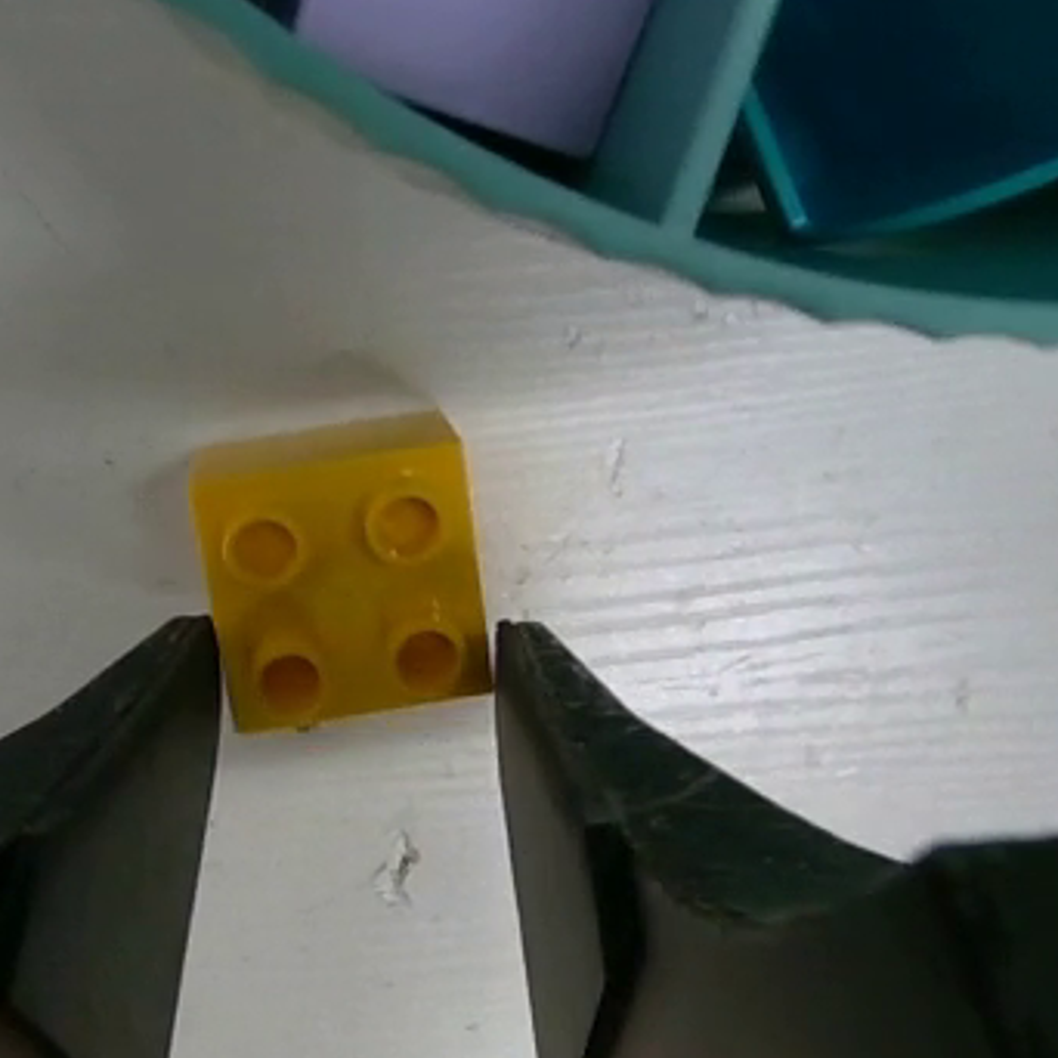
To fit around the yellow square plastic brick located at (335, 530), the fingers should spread 3.1 cm.
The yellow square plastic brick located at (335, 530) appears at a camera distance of 13.7 cm.
